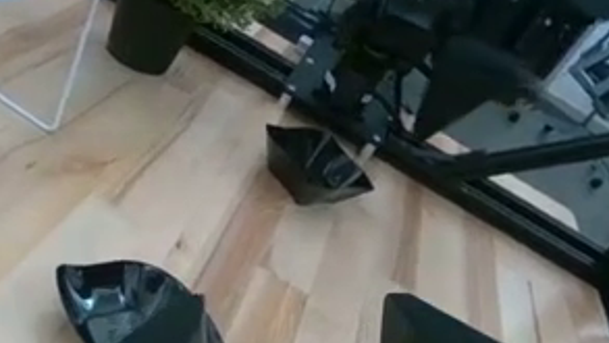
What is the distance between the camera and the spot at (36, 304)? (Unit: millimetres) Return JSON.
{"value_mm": 367}
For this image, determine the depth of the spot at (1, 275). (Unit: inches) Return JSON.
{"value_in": 14.6}
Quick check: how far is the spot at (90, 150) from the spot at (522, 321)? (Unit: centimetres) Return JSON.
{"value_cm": 41.6}
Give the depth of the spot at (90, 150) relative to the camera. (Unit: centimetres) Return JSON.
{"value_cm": 50.8}
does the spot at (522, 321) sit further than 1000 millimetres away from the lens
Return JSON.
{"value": false}
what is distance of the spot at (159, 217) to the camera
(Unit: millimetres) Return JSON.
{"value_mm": 487}
